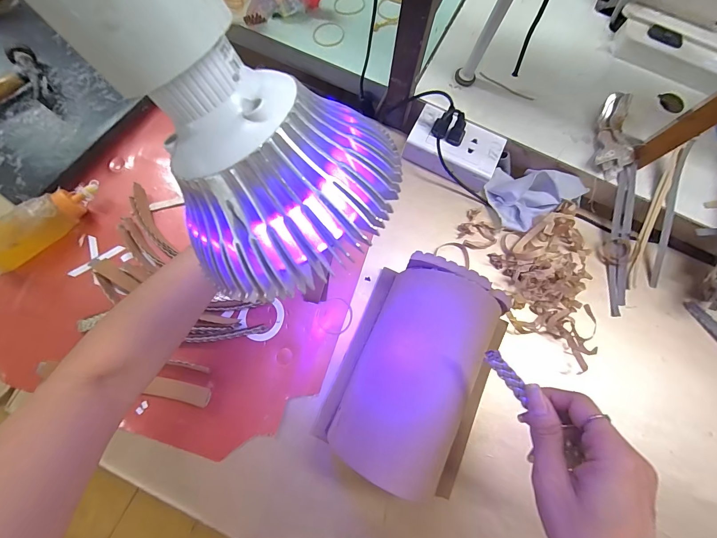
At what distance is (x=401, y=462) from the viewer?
0.870 ft

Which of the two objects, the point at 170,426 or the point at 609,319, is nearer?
the point at 170,426

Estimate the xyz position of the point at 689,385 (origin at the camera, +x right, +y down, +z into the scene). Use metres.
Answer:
(0.400, 0.141, 0.397)

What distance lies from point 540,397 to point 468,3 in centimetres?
57.1

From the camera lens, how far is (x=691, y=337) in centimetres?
40.7

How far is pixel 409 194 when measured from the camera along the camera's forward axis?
0.457 meters

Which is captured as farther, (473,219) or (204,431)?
(473,219)

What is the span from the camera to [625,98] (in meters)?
0.433

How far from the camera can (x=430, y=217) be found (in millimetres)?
449

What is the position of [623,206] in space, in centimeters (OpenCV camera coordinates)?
(34.6, -8.2, 42.9)

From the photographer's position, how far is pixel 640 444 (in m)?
0.385

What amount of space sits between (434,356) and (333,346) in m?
0.147

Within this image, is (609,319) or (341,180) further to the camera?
(609,319)

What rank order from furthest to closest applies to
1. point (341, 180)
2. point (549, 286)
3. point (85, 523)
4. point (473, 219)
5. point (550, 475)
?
point (85, 523) > point (473, 219) > point (549, 286) > point (550, 475) > point (341, 180)

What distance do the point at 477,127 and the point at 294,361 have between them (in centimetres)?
38.2

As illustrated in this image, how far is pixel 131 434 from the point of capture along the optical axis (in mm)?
363

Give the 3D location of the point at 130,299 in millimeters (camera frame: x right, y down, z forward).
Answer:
(-189, 25, 272)

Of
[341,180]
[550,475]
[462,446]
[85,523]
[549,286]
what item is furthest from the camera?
[85,523]

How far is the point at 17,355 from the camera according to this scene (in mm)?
379

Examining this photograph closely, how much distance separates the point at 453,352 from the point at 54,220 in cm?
47.9

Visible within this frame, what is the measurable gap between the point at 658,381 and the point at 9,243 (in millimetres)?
782

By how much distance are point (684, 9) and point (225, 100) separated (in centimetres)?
69.9

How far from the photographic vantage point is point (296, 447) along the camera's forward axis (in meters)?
0.360
